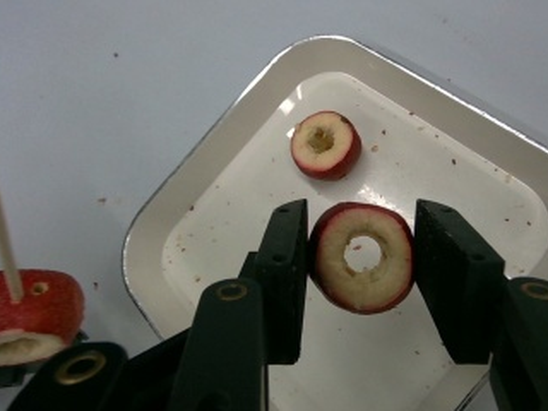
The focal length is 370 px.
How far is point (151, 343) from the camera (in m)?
0.173
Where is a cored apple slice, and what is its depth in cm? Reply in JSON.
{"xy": [21, 331], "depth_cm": 10.1}
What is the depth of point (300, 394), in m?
0.145
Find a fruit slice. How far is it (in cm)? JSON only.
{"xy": [367, 290], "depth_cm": 8.0}
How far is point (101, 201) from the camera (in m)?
0.207
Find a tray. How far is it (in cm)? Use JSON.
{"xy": [447, 156], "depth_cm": 15.5}
